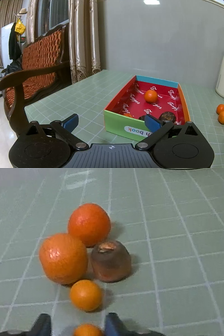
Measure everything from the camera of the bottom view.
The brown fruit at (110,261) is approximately 2.9 centimetres in width.
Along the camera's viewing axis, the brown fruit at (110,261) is 19.1 centimetres out.
